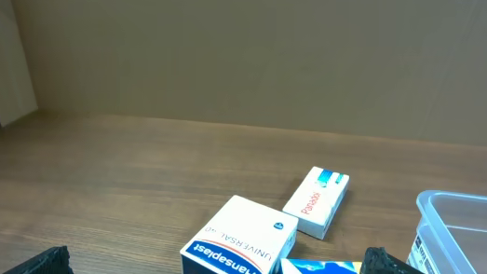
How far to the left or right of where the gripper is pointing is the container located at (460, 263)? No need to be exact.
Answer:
0.15 m right to line up with the container located at (460, 263).
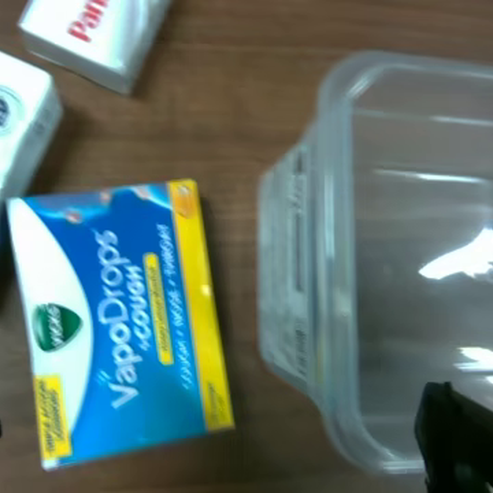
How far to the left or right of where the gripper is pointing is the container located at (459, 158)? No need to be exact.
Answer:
0.14 m right to line up with the container located at (459, 158).
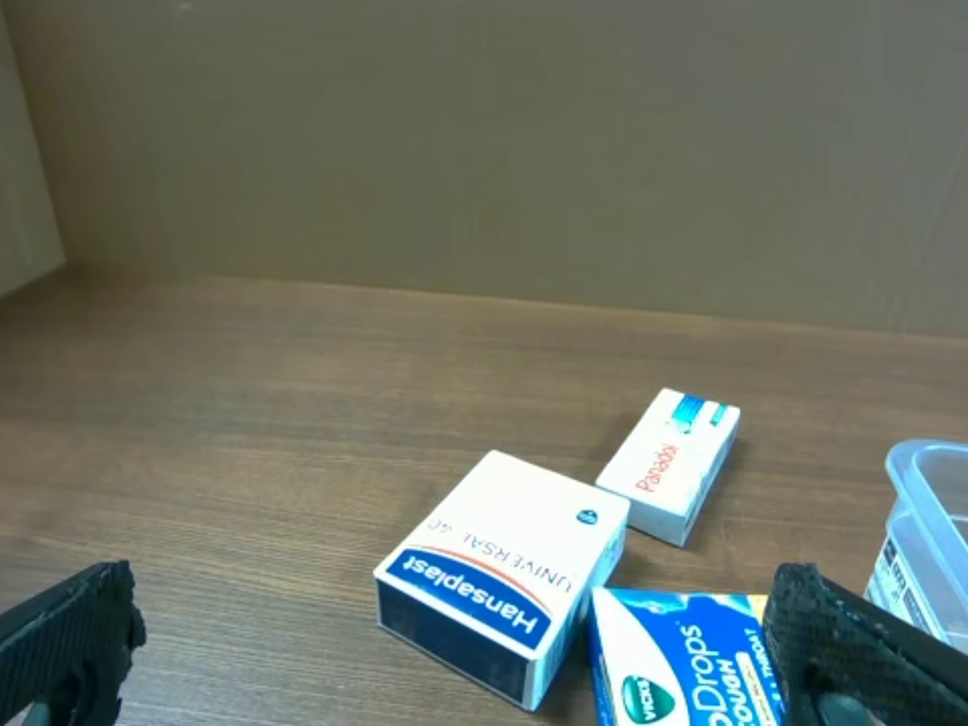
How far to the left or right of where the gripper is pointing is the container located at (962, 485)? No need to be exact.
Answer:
0.21 m right to line up with the container located at (962, 485).
